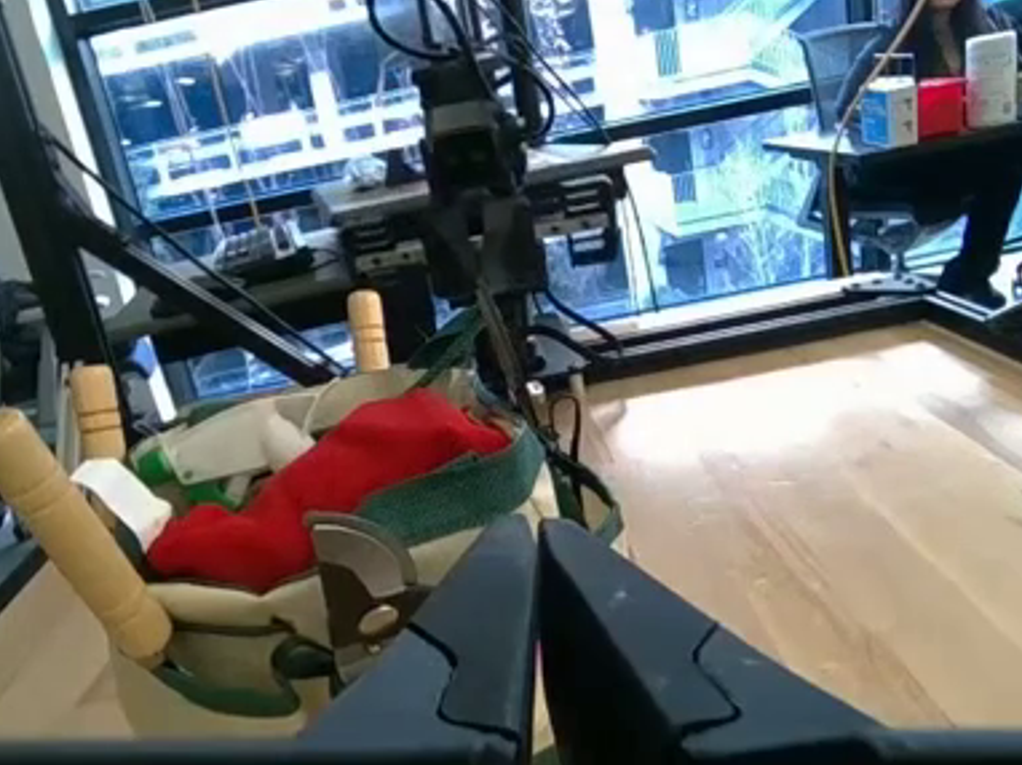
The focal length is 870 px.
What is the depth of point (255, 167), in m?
3.81
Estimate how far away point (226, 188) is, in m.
3.84
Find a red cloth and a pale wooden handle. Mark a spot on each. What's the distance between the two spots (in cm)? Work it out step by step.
Red cloth: at (407, 434), depth ~ 29.9 cm
Pale wooden handle: at (92, 375), depth ~ 35.4 cm
Difference across the image ~ 13.5 cm
Depth difference = 35.4 - 29.9 = 5.5 cm
Total distance = sqrt(difference across the image**2 + depth difference**2) = sqrt(13.5**2 + 5.5**2) = 14.6 cm
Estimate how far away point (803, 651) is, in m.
0.37
